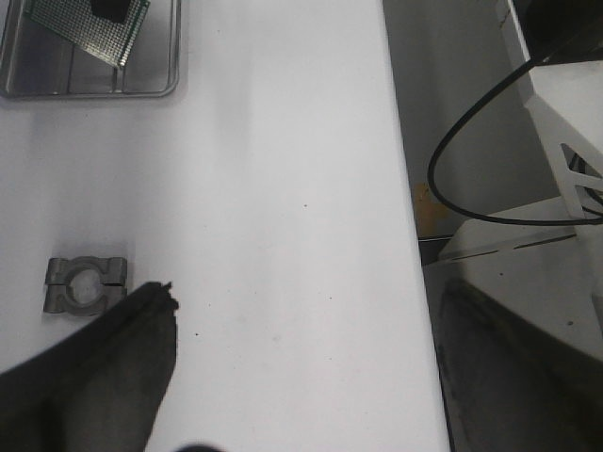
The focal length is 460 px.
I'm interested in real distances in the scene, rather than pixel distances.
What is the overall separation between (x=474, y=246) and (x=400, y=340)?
542 mm

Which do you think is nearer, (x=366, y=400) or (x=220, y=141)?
(x=366, y=400)

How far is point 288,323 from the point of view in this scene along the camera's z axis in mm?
326

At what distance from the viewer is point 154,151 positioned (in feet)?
1.201

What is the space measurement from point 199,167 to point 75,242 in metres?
0.105

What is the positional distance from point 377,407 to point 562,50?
0.319 metres

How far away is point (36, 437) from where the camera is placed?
0.205 ft

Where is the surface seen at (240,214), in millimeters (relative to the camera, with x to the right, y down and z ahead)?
(-47, 7, 352)

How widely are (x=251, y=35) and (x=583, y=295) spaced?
1.607 ft

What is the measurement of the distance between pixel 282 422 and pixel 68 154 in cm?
25.4

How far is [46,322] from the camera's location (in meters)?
0.321

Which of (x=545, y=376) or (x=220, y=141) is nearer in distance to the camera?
(x=545, y=376)

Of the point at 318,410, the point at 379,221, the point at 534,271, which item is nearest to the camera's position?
the point at 318,410

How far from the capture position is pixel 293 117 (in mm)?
380

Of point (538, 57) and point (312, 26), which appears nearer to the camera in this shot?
point (538, 57)

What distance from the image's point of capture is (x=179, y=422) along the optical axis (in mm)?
304

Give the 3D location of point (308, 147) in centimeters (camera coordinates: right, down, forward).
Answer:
(0.5, -4.7, 37.2)

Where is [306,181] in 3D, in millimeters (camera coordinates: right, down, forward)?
(3, -19, 362)

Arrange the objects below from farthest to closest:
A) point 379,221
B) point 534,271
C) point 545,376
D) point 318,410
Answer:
point 534,271 > point 379,221 > point 318,410 > point 545,376

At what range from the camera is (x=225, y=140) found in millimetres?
371

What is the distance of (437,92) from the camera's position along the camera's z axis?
4.078ft

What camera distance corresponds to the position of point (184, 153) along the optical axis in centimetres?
36.6
